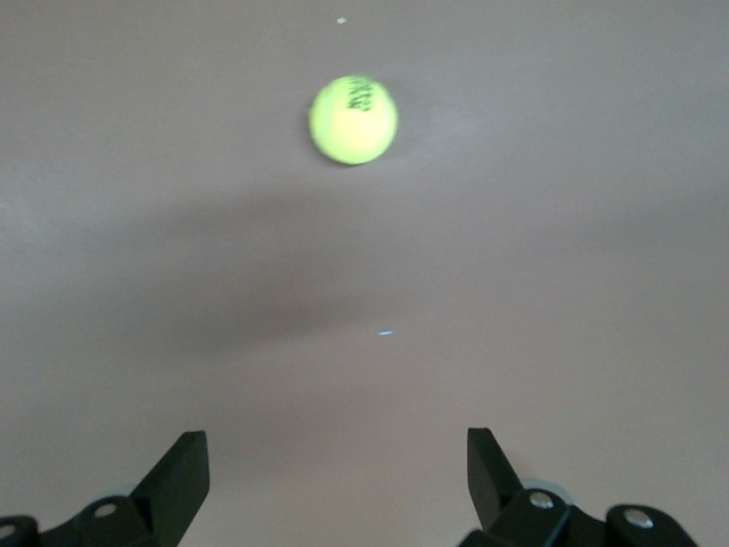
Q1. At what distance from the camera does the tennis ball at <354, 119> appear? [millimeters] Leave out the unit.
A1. 331

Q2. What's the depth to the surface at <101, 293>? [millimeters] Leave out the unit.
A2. 411

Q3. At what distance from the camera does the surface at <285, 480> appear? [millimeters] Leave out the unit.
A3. 469

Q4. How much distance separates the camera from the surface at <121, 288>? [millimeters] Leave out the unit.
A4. 411

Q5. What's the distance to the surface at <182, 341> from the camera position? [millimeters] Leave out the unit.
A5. 427

